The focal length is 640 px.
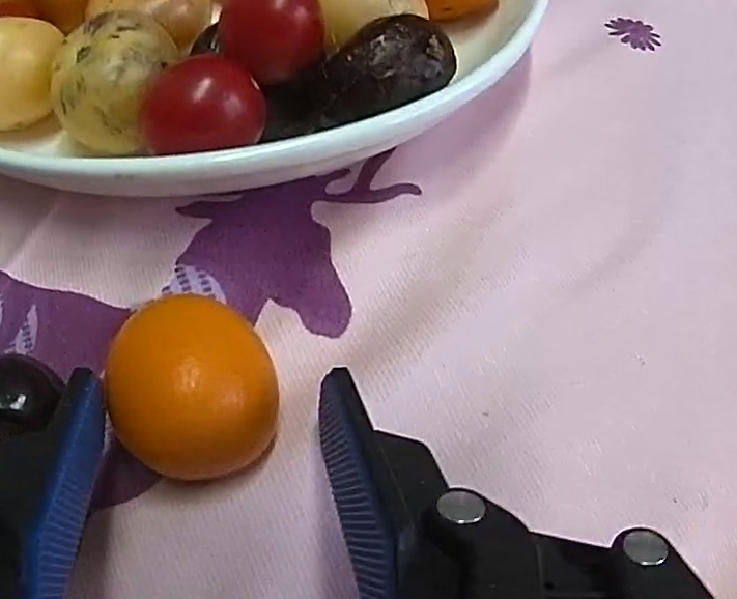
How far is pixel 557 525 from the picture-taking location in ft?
0.439

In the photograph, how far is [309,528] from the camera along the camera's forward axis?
0.131 metres

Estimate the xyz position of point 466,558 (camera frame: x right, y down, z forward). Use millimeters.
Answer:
(13, 32, 74)

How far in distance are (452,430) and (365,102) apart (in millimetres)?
80

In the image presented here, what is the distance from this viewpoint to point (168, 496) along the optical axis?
0.433 feet

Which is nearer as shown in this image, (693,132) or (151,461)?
(151,461)

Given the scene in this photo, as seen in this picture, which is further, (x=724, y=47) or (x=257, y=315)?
(x=724, y=47)

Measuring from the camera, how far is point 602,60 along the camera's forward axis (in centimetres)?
22.7

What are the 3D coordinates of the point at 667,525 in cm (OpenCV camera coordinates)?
(7.3, 5.4, 13.4)

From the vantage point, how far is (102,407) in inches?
4.60

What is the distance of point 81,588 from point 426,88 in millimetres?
141

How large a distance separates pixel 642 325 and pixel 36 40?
18.9 cm

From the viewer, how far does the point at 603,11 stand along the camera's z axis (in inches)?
9.78

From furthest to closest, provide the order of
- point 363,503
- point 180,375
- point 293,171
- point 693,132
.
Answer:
1. point 693,132
2. point 293,171
3. point 180,375
4. point 363,503

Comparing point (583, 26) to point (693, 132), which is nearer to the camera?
point (693, 132)

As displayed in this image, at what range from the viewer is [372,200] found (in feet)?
0.591

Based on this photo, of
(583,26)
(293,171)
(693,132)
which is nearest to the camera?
(293,171)

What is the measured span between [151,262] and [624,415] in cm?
13.0

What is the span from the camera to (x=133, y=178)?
13.9 centimetres

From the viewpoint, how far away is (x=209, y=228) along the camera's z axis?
171 mm

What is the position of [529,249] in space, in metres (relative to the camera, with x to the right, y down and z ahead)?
(0.045, -0.013, 0.174)

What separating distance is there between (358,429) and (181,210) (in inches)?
4.00

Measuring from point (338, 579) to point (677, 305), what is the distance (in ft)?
0.378
